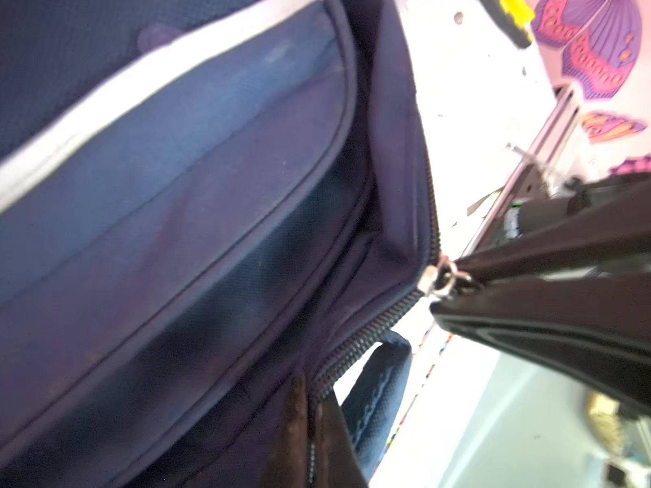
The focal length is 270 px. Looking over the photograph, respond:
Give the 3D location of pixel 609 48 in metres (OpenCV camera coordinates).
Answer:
(0.434, -0.280, 0.440)

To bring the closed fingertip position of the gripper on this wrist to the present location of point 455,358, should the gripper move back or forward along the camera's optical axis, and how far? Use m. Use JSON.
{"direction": "forward", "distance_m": 0.217}

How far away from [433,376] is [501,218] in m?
0.207

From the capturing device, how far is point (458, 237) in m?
0.324

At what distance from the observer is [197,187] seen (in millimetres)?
81

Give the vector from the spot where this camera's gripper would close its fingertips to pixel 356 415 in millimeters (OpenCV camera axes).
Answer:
(17, 9, 7)

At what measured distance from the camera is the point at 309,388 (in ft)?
0.271

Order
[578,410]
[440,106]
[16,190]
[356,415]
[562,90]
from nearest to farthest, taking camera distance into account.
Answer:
[16,190]
[356,415]
[440,106]
[578,410]
[562,90]

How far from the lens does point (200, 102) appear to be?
3.05 inches

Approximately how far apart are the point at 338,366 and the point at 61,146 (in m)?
0.094

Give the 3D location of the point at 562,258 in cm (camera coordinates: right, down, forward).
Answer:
(5.5, 0.3, 6.7)

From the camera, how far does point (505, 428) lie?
35.4 cm

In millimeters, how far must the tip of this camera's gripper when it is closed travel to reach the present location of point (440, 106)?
323

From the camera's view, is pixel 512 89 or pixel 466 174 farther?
pixel 512 89

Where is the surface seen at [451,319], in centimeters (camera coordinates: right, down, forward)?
(3.6, 2.0, 8.2)

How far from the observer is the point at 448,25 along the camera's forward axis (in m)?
0.326

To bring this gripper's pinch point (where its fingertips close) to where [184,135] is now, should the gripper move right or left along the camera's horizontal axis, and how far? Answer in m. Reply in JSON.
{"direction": "left", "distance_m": 0.035}

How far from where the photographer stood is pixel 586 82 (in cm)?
48.0

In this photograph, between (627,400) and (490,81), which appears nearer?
(627,400)

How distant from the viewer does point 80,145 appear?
0.068 m

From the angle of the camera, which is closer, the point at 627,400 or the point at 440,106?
the point at 627,400

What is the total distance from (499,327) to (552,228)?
2.6 cm

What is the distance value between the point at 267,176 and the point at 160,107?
1.35 inches

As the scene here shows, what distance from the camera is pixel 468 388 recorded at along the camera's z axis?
320mm

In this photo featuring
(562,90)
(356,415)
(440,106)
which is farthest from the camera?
(562,90)

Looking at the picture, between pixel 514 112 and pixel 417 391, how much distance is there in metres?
0.374

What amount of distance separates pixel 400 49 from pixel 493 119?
0.355m
